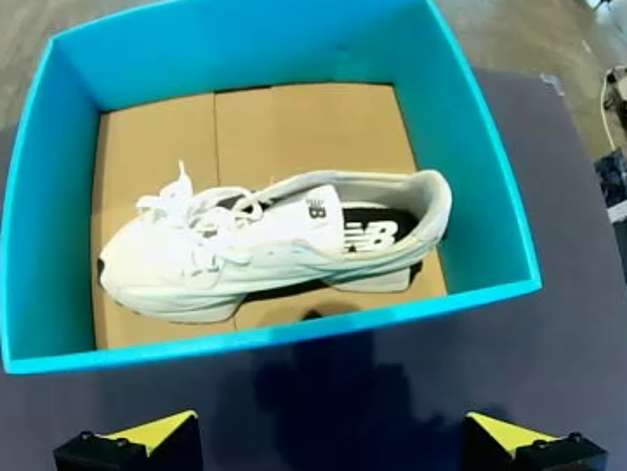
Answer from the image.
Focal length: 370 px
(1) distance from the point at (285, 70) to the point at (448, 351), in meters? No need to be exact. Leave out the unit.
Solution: 0.35
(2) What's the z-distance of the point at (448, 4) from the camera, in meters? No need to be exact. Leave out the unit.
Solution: 1.69
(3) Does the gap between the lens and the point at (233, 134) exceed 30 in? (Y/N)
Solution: N.
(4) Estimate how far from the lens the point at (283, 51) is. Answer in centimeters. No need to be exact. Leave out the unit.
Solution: 35
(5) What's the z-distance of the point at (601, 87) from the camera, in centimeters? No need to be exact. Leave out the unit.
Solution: 171
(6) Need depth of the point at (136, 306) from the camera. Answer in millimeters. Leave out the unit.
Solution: 272
